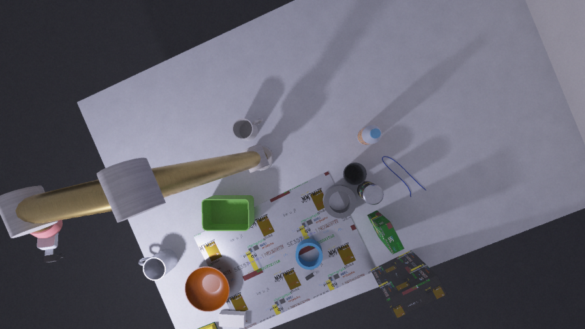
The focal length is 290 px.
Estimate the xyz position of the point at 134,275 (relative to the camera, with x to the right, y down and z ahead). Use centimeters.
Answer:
(-98.8, 69.4, 179.8)

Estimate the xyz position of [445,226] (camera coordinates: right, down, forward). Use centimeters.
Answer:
(54.7, 22.3, 102.5)

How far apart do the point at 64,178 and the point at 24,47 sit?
84.6 centimetres

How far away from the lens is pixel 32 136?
71.02 inches

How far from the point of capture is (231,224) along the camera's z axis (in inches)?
41.73

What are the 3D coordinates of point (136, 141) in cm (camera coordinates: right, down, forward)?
(-58.7, -8.5, 108.2)

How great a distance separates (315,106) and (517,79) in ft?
2.30

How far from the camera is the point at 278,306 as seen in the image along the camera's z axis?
1.07m

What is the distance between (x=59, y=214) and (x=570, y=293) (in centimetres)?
239.0

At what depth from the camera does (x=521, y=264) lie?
1.65m

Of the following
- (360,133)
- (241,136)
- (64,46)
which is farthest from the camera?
(64,46)

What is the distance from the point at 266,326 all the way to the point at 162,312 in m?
1.06

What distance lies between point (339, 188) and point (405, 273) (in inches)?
13.36

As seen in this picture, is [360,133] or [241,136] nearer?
[360,133]

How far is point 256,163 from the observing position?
0.88 meters

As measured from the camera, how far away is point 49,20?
5.799 feet

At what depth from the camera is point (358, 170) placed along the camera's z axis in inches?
40.08

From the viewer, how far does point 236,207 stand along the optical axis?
3.487 ft

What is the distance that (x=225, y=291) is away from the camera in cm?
106.0

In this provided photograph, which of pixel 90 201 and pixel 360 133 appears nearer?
pixel 90 201

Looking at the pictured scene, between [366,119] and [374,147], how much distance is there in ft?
0.34

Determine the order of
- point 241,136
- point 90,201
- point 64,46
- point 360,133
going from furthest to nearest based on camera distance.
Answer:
1. point 64,46
2. point 241,136
3. point 360,133
4. point 90,201
